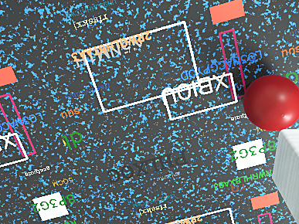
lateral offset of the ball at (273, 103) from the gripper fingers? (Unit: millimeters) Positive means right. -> +150
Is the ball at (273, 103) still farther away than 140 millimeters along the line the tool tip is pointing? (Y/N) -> Y.
